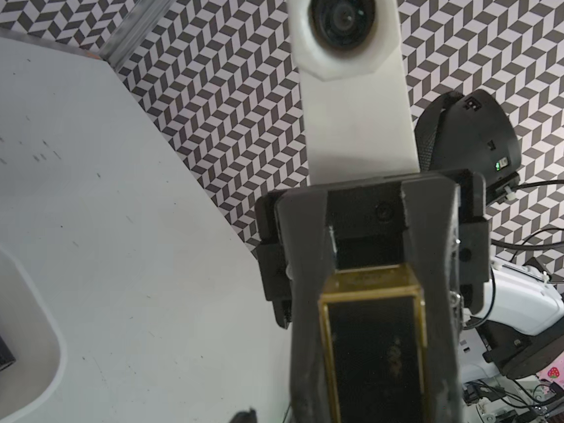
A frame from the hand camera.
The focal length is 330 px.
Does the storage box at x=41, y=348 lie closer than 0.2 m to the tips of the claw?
Nope.
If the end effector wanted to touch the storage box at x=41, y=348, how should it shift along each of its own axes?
0.257 m left; 0.133 m down; 0.157 m forward.
